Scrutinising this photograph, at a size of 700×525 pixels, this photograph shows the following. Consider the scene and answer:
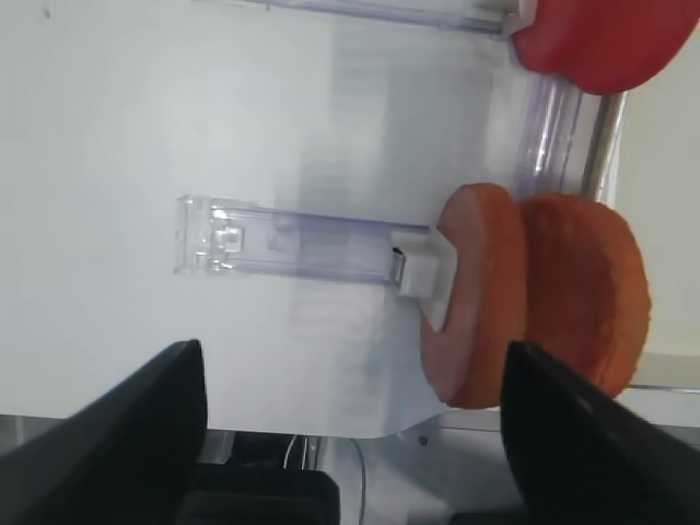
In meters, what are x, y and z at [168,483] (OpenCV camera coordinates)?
(-0.033, 0.045, 0.099)

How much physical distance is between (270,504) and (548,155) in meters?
0.266

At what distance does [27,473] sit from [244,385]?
0.235 m

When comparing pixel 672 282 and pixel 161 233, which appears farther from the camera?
pixel 672 282

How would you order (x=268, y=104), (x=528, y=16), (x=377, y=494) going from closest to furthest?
(x=528, y=16) → (x=268, y=104) → (x=377, y=494)

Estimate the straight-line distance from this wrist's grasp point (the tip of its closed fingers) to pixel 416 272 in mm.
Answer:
125

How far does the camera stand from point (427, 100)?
0.266 m

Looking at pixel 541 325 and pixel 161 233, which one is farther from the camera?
pixel 161 233

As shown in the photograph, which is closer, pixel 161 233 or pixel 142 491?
pixel 142 491

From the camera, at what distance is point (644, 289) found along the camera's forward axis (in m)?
0.199

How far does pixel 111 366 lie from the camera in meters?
0.290

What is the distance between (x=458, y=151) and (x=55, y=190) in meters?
0.202

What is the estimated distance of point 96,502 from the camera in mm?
72

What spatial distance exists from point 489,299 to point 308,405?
0.497 ft

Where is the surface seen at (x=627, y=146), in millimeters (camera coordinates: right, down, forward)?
(143, -48, 281)

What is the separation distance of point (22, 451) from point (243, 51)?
0.708 feet

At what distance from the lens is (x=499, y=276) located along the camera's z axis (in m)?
0.191

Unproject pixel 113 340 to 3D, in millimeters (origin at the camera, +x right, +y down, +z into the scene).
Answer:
(-126, 55, 287)

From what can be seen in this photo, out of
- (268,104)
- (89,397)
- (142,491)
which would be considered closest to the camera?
(142,491)

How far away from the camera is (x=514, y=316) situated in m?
0.190

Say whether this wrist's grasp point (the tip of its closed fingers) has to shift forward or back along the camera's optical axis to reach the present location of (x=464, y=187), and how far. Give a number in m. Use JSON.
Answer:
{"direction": "forward", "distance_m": 0.103}

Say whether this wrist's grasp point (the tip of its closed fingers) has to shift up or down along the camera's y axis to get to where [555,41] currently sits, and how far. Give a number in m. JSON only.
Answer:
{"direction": "up", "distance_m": 0.104}

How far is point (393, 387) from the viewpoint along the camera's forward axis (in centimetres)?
30.3

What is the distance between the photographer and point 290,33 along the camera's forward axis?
0.836ft

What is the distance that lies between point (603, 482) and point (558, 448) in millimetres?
15

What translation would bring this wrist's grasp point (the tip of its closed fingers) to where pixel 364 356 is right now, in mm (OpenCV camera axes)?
(6, 38, 176)

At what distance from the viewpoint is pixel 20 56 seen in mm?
251
